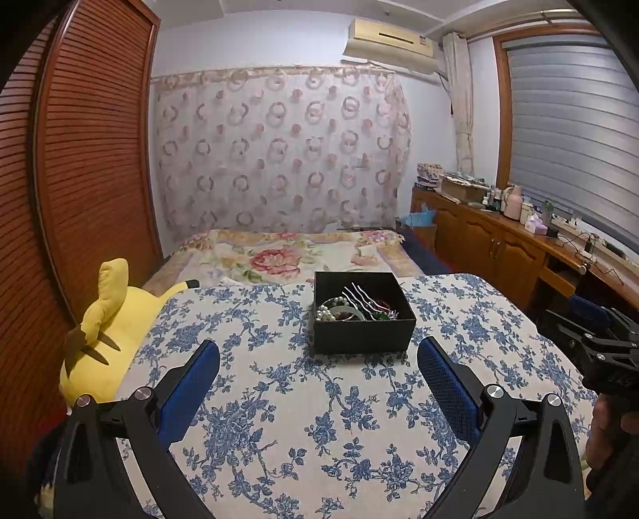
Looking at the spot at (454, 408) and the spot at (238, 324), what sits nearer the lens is the spot at (454, 408).
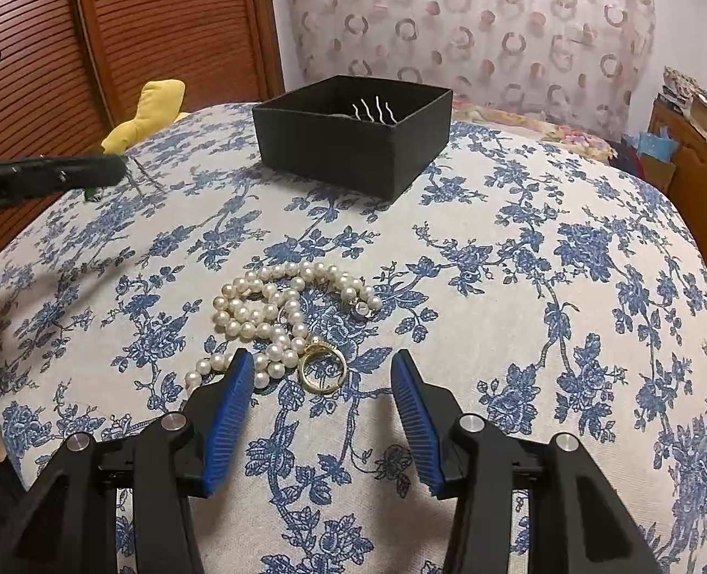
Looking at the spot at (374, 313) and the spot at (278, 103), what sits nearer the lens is the spot at (374, 313).
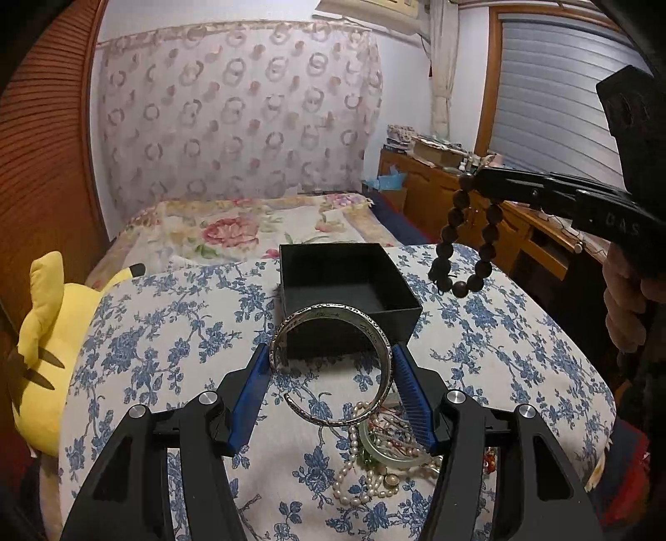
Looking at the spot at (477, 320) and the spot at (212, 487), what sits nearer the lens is the spot at (212, 487).
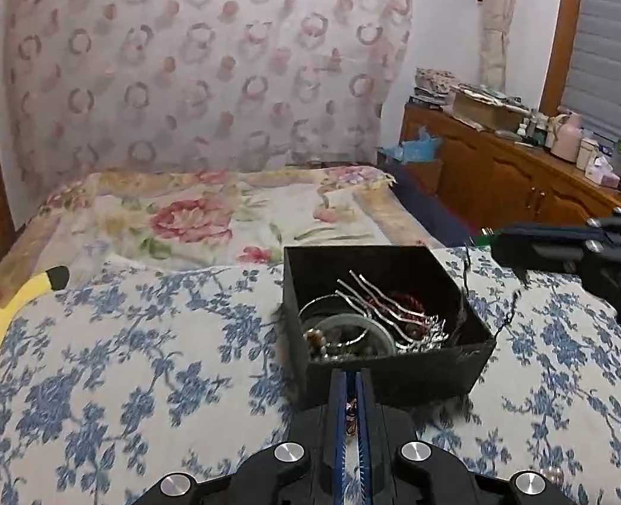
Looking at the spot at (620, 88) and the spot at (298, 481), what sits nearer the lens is the spot at (298, 481).
